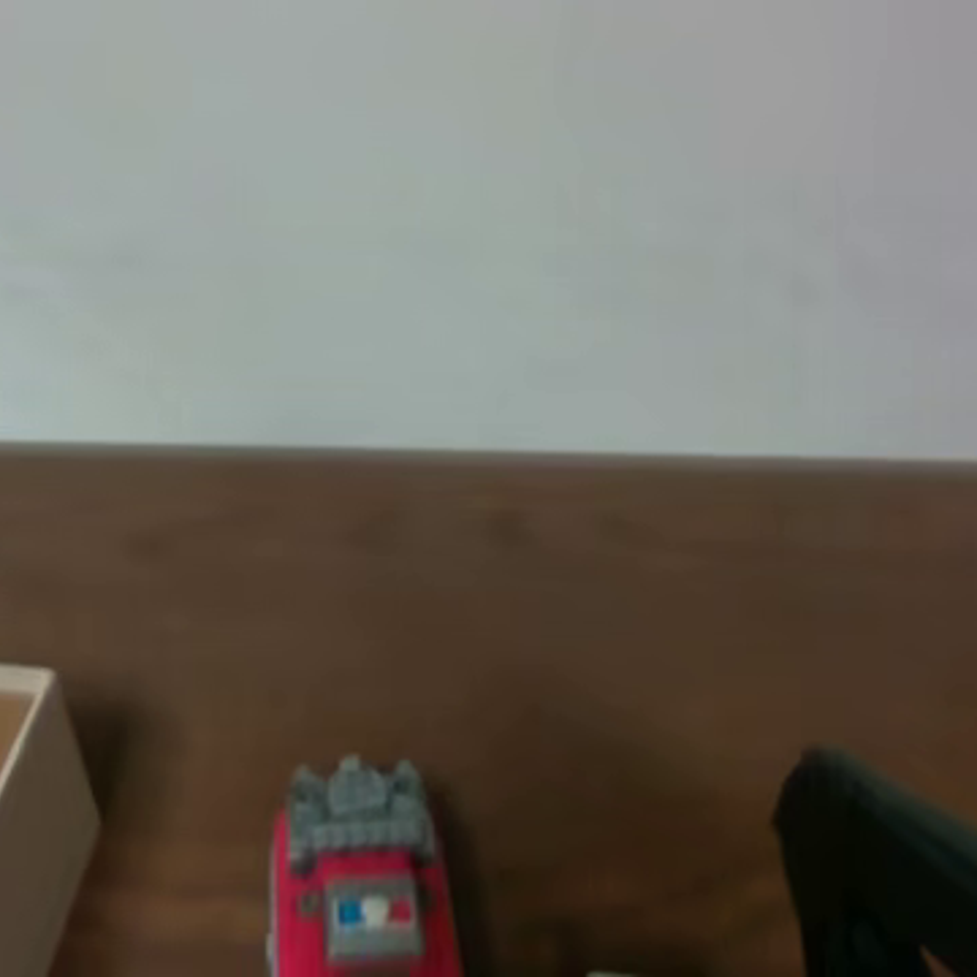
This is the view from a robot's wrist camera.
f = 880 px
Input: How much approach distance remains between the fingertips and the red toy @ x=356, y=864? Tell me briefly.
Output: 6.2 in more.
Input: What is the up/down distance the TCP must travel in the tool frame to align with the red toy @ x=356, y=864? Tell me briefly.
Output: Jog 7.1 in down.
